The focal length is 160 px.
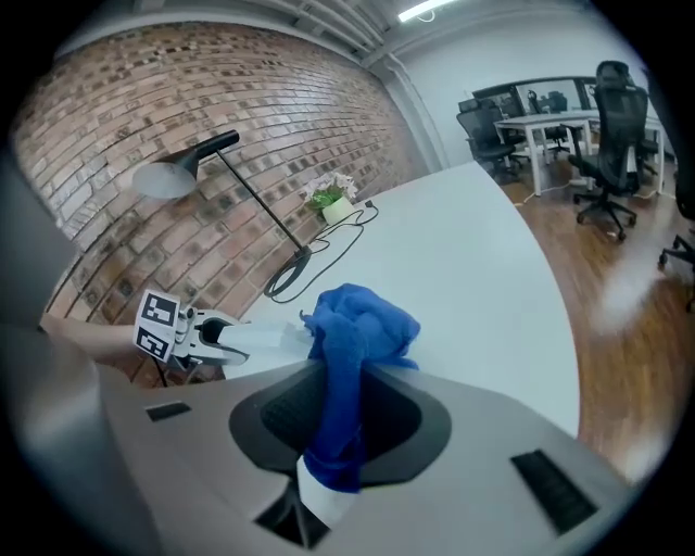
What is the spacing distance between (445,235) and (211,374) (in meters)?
0.637

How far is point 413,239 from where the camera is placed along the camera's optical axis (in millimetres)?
258

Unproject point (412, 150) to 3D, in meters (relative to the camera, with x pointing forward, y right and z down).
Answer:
(2.158, 1.089, -2.062)

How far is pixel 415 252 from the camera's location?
0.229m

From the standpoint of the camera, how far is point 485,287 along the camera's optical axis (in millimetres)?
128

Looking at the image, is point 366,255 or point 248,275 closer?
point 366,255

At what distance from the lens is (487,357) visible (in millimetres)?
89

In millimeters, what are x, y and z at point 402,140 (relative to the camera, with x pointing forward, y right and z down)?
(1846, 808, -1932)

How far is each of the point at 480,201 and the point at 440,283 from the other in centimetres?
21.0

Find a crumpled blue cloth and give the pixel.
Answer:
(359, 325)

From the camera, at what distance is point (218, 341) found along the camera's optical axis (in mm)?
234

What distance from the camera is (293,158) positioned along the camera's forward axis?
0.593 m

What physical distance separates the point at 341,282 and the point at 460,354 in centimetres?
20.5

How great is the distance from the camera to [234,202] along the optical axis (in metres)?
0.427

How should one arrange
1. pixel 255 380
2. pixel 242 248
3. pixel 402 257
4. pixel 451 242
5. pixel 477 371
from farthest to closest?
pixel 242 248 > pixel 402 257 > pixel 451 242 > pixel 477 371 > pixel 255 380

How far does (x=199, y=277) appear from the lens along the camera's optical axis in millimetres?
353

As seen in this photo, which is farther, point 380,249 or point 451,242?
point 380,249

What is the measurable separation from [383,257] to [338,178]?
446 mm
